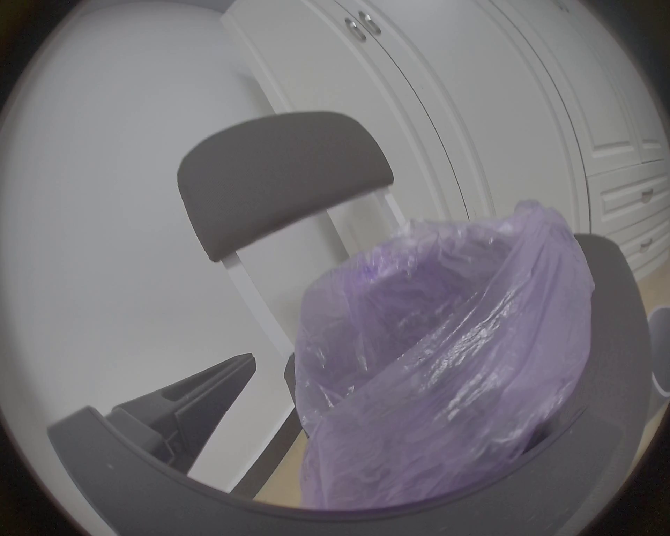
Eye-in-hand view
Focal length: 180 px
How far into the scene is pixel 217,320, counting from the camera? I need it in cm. about 43.9 cm
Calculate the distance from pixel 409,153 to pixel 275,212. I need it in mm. about 388 mm
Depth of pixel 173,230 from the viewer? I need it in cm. about 38.2 cm
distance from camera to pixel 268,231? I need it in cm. about 25.0 cm
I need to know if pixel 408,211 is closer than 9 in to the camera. no
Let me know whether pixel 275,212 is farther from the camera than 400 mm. no
